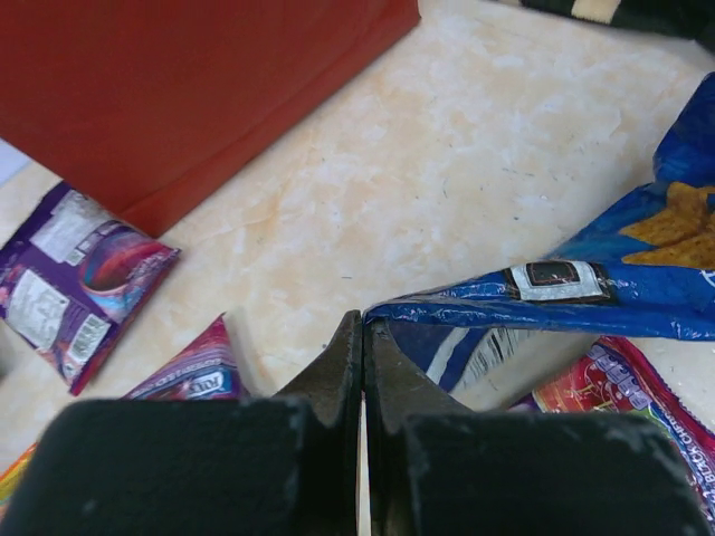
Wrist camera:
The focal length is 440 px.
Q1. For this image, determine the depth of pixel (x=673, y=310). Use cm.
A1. Somewhere near 15.1 centimeters.

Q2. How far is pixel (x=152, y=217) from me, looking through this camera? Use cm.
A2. Around 35.4 centimeters.

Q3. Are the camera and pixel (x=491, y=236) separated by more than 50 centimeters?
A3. No

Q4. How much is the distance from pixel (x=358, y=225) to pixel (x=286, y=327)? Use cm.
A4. Best guess: 9.6 centimeters.

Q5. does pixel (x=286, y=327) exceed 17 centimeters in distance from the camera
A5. Yes

